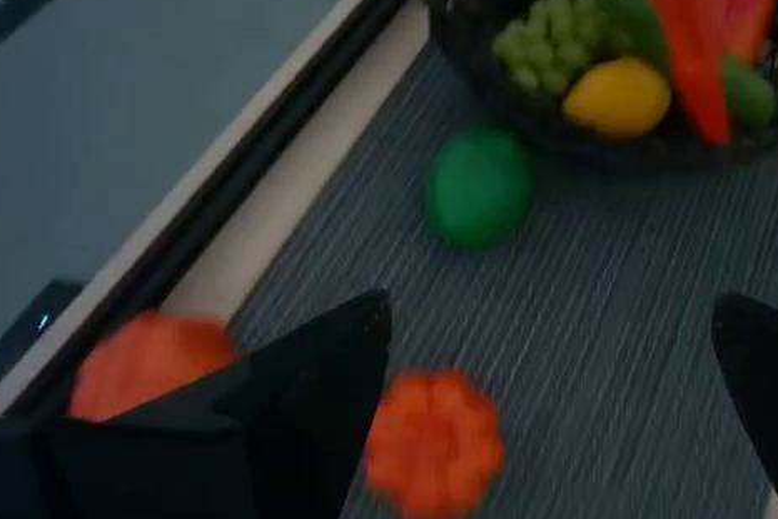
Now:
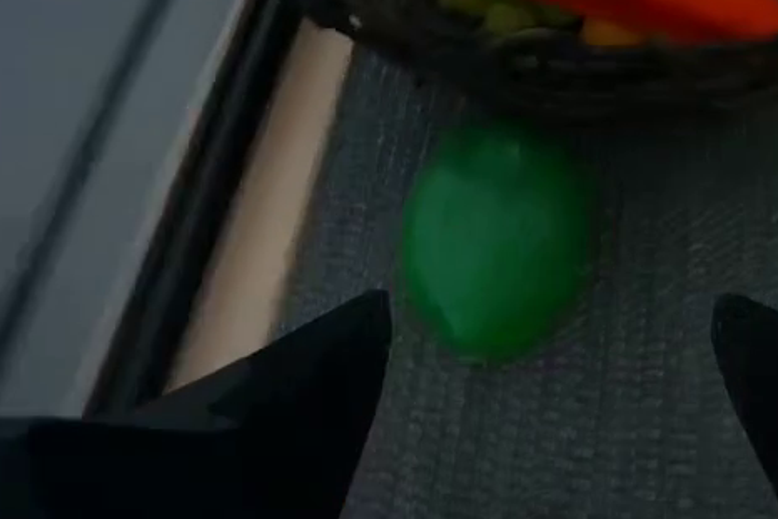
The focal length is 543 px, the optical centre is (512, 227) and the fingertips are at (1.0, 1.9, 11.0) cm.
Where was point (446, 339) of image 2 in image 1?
[439, 223]
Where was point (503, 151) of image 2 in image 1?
[501, 144]
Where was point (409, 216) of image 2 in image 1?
[441, 156]
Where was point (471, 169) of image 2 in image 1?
[483, 147]
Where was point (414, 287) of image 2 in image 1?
[432, 193]
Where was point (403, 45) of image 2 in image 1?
[474, 76]
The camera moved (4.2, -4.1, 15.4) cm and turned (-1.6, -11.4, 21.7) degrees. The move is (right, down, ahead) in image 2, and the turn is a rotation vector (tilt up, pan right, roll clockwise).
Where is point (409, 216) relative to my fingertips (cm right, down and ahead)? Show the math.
In image 1: (441, 156)
Lens distortion: small
With the camera's turn undone = (441, 156) rotated by (1.6, 11.4, -21.7) degrees = (523, 153)
Shift in x = 523 - 409 = 114 px
Pixels from centre = 523 - 512 = 11 px
Depth = (focal length * move right - pixels from centre * move ahead) / shift = (543 * 4.2 - 11 * 15.4) / 114 = (2280.6 - 169.4) / 114 = 2111.2 / 114 = 18.5 cm
Right of the camera = (x - centre x) * depth / focal length = (409 - 512) * 18.5 / 543 = -3.5 cm
Down from the camera = (y - centre y) * depth / focal length = (216 - 227) * 18.5 / 543 = -0.4 cm
Offset = (right, down, depth) - fingertips = (-3.5, -0.4, 18.5) - (1.0, 1.9, 11.0) = (-4.5, -2.3, 7.5) cm
Between the fingers? no
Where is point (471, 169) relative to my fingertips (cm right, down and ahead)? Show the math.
In image 1: (483, 147)
Lens distortion: small
With the camera's turn undone = (483, 147) rotated by (1.6, 11.4, -21.7) degrees = (558, 128)
Shift in x = 558 - 471 = 87 px
Pixels from centre = 558 - 512 = 46 px
Depth = (focal length * move right - pixels from centre * move ahead) / shift = (543 * 4.2 - 46 * 15.4) / 87 = (2280.6 - 708.4) / 87 = 1572.2 / 87 = 18.1 cm
Right of the camera = (x - centre x) * depth / focal length = (471 - 512) * 18.1 / 543 = -1.4 cm
Down from the camera = (y - centre y) * depth / focal length = (169 - 227) * 18.1 / 543 = -1.9 cm
Offset = (right, down, depth) - fingertips = (-1.4, -1.9, 18.1) - (1.0, 1.9, 11.0) = (-2.4, -3.8, 7.1) cm
Between the fingers? no
